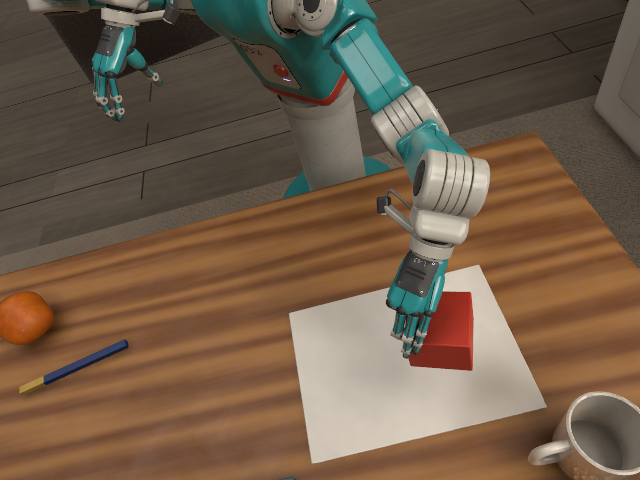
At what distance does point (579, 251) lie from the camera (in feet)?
2.267

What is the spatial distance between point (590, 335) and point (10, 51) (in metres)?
3.136

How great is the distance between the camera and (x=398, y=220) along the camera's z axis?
499 millimetres

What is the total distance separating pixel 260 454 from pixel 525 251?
1.575 feet

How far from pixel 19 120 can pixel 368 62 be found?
2.132 metres

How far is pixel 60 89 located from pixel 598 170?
230.8 centimetres

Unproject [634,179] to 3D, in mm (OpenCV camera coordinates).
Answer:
(877, -169, 1301)

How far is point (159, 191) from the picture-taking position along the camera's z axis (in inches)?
65.71

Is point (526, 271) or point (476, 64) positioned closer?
point (526, 271)

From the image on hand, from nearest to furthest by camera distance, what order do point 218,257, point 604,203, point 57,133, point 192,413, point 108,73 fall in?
point 108,73 < point 192,413 < point 218,257 < point 604,203 < point 57,133

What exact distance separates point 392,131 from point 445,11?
5.601 ft

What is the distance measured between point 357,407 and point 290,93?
1.962 feet

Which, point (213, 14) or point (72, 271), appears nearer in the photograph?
point (213, 14)

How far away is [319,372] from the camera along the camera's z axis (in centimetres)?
65.4

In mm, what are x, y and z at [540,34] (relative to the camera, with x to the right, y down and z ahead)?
(844, -787, 1786)

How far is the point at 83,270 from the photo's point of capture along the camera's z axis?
2.828 ft

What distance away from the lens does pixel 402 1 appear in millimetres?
2127

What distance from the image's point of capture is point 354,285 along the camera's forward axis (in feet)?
2.398

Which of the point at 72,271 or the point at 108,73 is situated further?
the point at 72,271

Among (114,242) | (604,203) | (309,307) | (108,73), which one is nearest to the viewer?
(108,73)

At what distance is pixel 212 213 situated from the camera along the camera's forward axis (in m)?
1.540

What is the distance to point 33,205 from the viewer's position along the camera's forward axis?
5.774ft

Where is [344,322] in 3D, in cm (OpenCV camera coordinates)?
(3.6, 12.3, 69.3)
